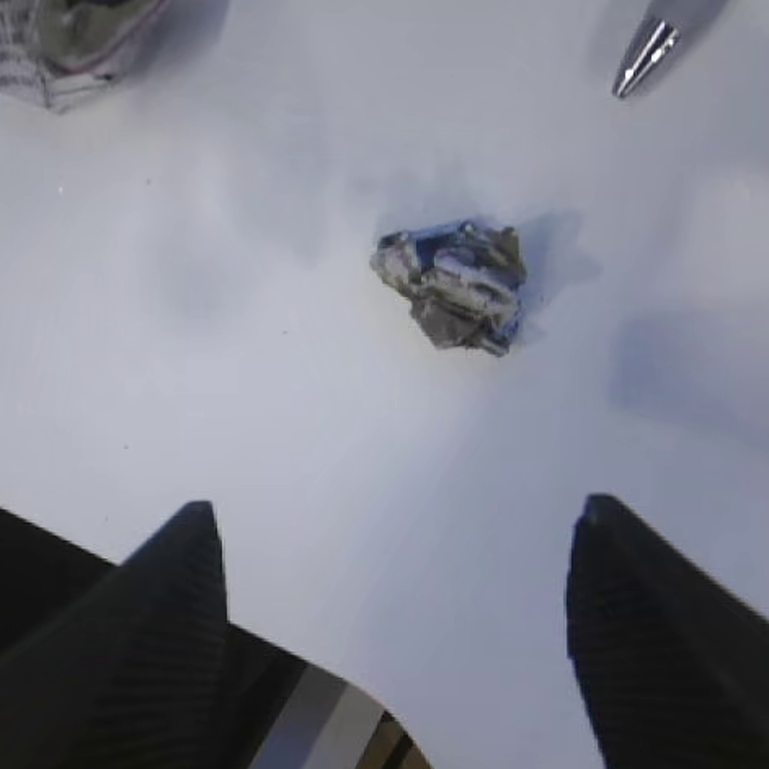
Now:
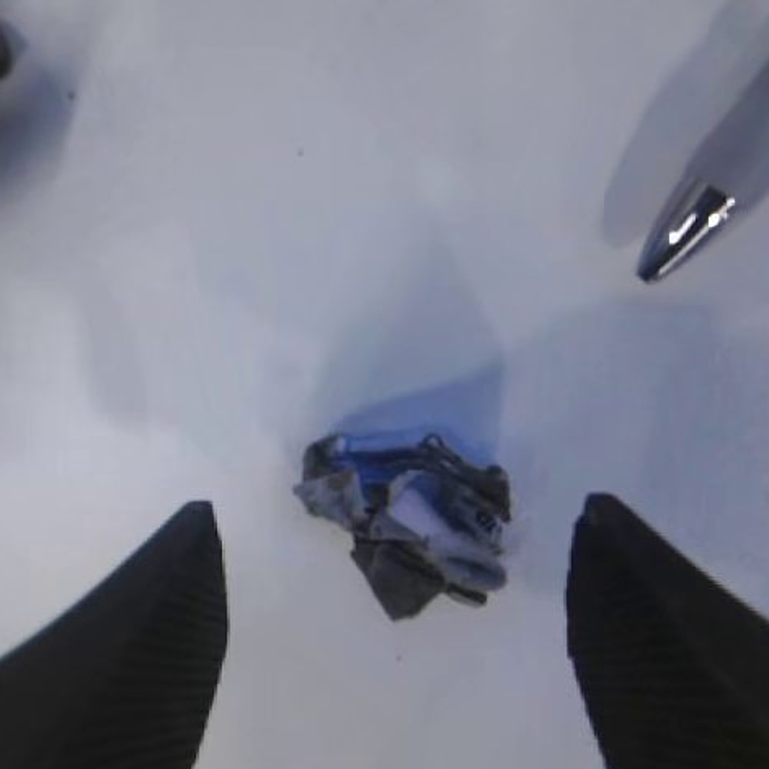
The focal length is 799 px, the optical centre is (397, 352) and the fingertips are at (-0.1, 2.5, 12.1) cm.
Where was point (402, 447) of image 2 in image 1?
[447, 233]
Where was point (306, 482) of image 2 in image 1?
[379, 250]
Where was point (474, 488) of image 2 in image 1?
[494, 247]
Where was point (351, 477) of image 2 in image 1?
[410, 243]
